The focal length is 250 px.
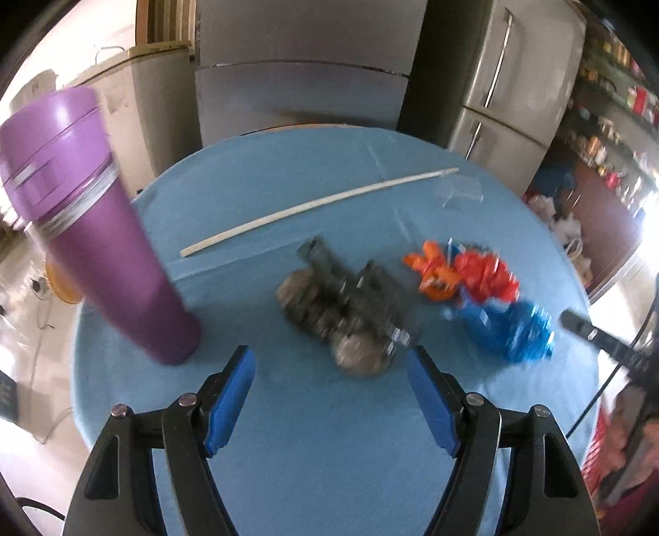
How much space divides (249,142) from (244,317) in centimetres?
40.8

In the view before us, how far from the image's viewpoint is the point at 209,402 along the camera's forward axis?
71 mm

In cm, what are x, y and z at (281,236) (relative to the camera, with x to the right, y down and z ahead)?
(-5.7, -5.4, 30.2)

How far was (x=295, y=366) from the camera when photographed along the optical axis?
0.213m

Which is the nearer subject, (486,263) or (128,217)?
(128,217)

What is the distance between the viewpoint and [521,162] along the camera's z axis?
0.742 m

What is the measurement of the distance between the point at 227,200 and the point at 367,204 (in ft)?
0.675

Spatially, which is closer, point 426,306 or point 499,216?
point 426,306

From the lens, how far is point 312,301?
206 millimetres

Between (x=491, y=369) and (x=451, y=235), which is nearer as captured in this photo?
(x=491, y=369)

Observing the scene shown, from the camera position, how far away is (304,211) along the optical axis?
1.095 ft

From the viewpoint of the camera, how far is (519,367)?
8.99 inches

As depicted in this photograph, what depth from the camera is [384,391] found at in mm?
208

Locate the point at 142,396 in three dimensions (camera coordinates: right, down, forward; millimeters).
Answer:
(-173, 107, 170)

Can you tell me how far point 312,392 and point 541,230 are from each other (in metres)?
0.595

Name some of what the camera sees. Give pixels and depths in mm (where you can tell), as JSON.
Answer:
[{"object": "crumpled black bag", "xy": [341, 313], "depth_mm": 196}, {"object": "blue bench", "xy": [329, 473], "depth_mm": 160}, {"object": "purple bottle", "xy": [95, 230]}, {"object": "white stick", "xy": [314, 204], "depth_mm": 342}]

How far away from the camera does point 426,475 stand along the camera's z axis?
0.161 metres

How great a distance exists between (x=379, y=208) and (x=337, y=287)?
209mm
